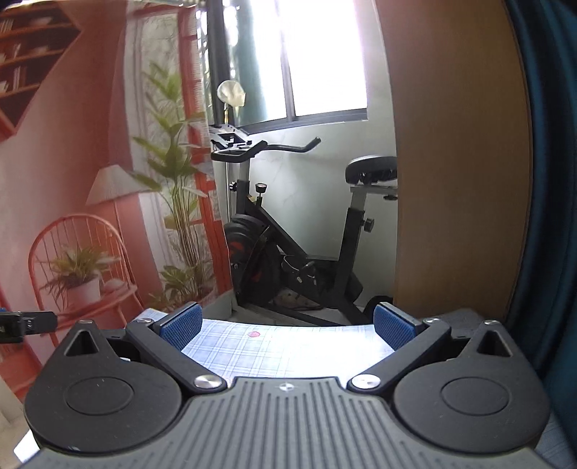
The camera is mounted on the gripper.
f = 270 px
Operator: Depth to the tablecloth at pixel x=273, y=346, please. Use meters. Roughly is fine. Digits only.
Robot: 0.54
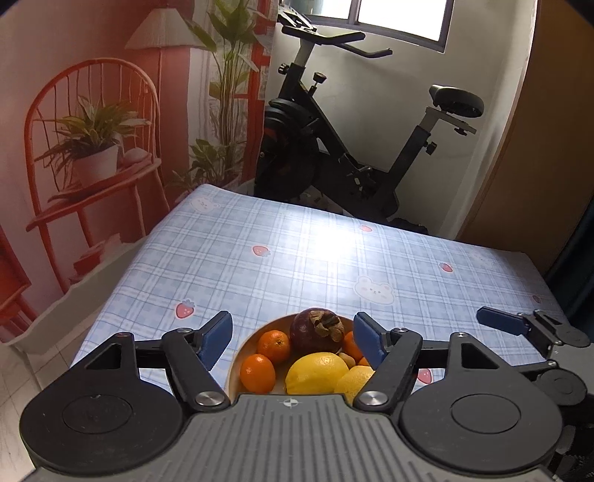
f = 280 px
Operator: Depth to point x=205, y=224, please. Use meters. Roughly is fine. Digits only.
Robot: 0.48
